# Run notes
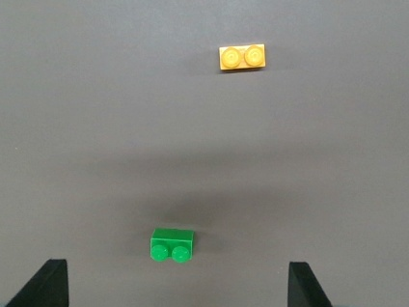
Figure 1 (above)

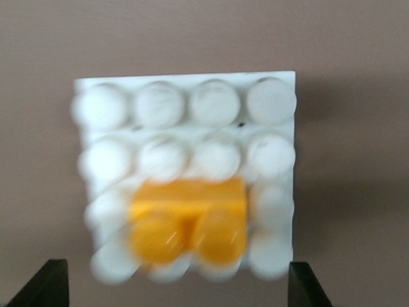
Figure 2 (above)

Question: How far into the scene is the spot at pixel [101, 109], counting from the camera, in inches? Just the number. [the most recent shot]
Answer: 8.3

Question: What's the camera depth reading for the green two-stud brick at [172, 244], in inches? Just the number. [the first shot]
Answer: 22.9

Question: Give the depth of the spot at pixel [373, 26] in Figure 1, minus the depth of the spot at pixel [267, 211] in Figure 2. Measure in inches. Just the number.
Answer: 12.0

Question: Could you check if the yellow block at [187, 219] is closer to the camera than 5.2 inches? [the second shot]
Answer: no

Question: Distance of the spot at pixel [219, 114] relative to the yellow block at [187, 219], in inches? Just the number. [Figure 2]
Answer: 2.4

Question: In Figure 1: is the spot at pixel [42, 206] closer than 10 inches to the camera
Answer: no

